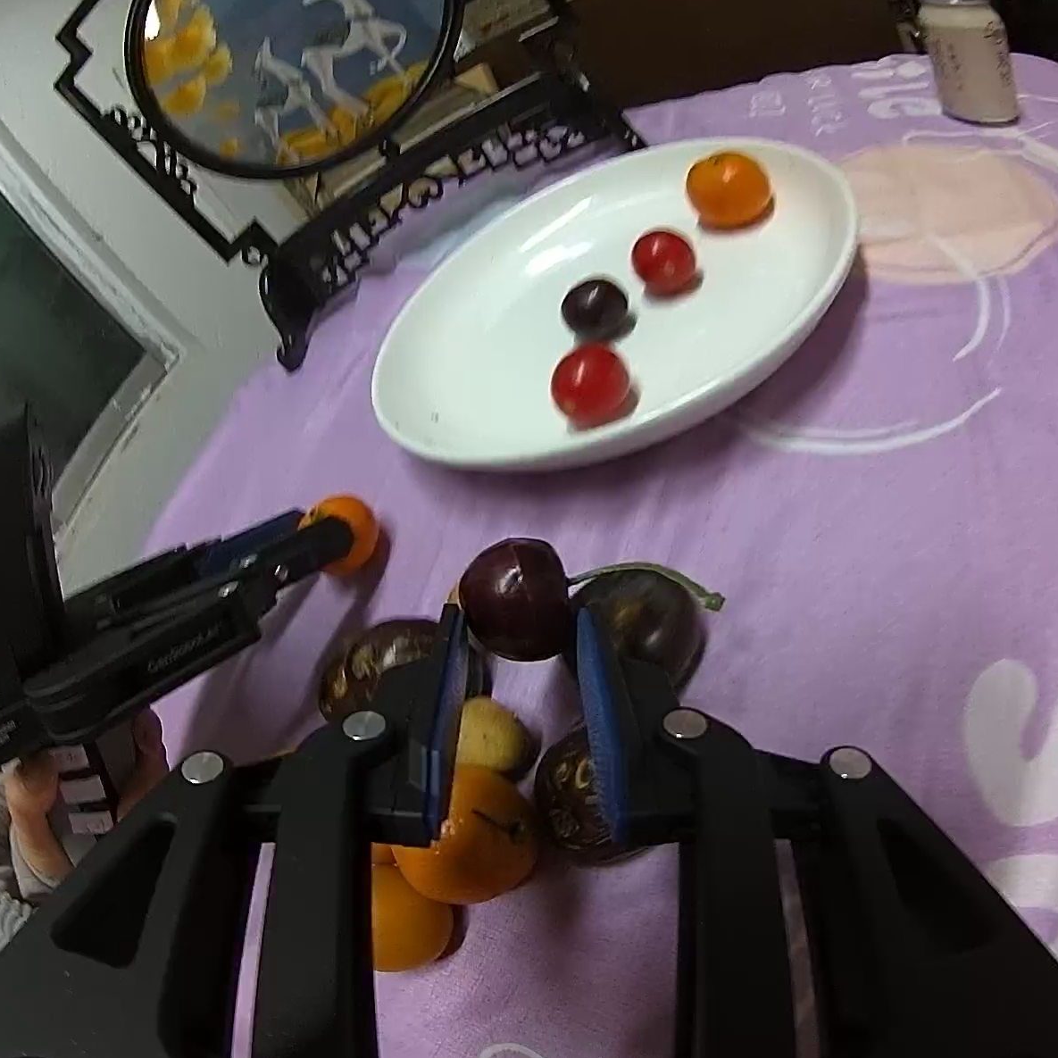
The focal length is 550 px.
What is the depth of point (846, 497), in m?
0.150
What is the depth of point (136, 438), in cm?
109.8
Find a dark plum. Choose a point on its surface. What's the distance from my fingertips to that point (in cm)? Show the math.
Where the fingertips would meet: pixel (532, 634), depth ~ 12.9 cm
Dark plum: pixel (516, 600), depth ~ 12.0 cm
Forward = object depth - fingertip depth = 12.0 - 12.9 = -0.9 cm
Right of the fingertips ~ -0.4 cm
Down from the fingertips ~ -1.0 cm
Distance = sqrt(forward**2 + right**2 + down**2) = sqrt((-0.9)**2 + (-0.4)**2 + (-1.0)**2) = 1.4 cm
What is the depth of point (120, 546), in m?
1.060
